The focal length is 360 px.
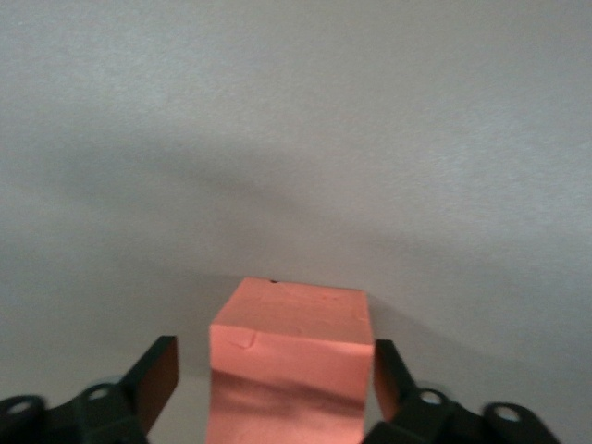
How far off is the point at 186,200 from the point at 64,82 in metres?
0.087

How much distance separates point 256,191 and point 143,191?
6.0 cm

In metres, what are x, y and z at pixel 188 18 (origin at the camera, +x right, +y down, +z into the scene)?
(-0.053, -0.100, 0.170)

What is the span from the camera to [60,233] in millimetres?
195

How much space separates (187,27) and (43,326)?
18.3 centimetres

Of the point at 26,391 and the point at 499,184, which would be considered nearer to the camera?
the point at 499,184

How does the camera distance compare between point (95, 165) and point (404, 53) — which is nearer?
point (404, 53)

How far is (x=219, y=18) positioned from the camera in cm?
16.9

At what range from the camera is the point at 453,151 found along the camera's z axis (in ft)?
0.544

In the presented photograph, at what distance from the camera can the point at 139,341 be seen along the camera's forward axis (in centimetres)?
19.9

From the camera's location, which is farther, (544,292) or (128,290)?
(128,290)

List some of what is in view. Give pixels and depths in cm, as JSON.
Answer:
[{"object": "orange block", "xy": [288, 365], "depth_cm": 13.1}]

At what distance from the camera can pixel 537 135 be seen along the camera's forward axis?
0.527ft

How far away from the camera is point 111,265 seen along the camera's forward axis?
194 mm

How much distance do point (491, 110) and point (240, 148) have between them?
0.387 ft

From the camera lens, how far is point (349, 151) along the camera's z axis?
0.171 m

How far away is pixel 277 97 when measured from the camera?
0.171 meters

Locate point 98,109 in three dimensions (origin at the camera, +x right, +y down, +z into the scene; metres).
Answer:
(-0.103, -0.060, 0.182)
